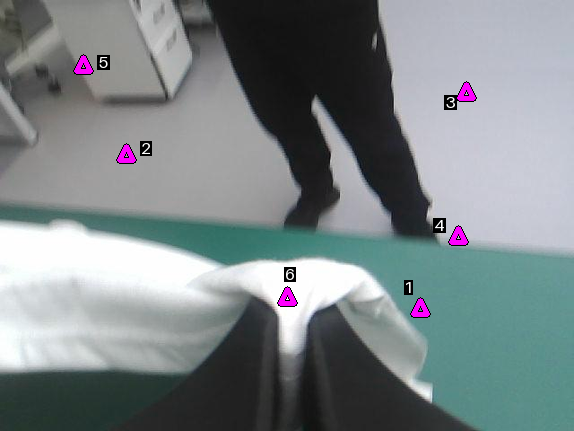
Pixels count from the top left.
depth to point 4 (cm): 128
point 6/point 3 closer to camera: point 6
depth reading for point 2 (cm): 183
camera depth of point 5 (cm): 198
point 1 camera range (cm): 48
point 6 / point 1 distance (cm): 41
